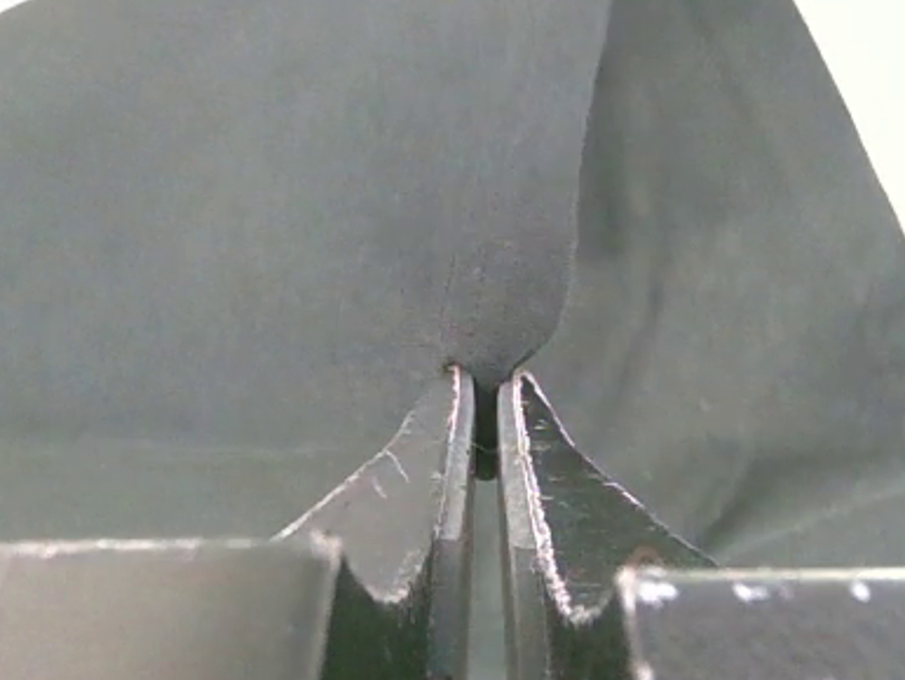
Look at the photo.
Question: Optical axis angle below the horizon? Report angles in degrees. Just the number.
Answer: 65

